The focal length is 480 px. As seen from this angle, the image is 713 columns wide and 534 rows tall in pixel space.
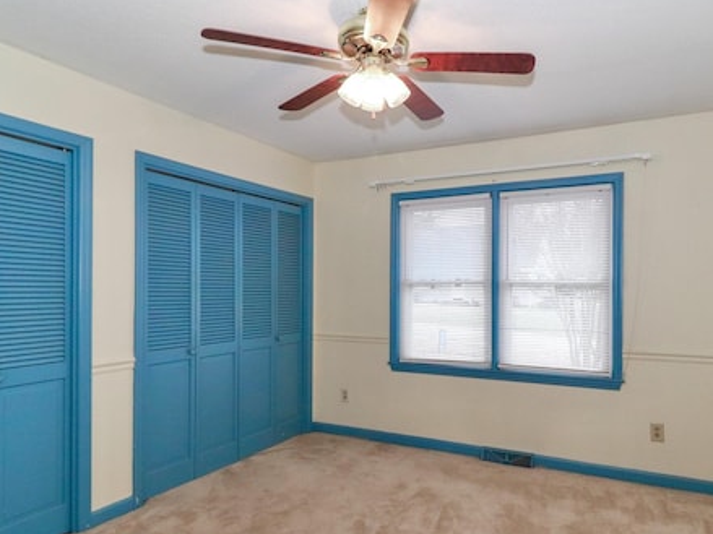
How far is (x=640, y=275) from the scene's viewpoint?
3.13 m

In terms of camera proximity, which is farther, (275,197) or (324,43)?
(275,197)

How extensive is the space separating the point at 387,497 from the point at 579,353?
1708 millimetres

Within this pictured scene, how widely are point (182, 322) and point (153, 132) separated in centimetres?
126

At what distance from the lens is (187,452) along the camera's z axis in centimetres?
346

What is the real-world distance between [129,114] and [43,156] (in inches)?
22.2

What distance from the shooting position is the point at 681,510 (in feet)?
8.61

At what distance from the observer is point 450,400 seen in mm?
3847

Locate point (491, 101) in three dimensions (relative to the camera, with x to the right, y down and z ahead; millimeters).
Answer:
(859, -1041, 2974)

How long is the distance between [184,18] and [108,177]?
117 cm

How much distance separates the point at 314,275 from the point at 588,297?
96.4 inches

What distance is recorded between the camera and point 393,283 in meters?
4.13

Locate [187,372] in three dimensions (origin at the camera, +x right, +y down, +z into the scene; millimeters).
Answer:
(-1166, 749, 3505)

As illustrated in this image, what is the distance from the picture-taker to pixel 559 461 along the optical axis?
3326 mm

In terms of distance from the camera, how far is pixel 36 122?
2.72m

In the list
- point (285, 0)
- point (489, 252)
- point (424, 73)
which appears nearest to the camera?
point (285, 0)

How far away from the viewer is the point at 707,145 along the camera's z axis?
293cm

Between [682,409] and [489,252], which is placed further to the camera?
[489,252]

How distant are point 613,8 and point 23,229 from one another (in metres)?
3.02

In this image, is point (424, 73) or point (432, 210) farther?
point (432, 210)

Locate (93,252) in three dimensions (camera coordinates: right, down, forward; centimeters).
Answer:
(-147, -8, 293)

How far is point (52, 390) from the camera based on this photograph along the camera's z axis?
2.78 metres

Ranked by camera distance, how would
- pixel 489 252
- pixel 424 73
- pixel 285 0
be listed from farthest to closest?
pixel 489 252
pixel 424 73
pixel 285 0
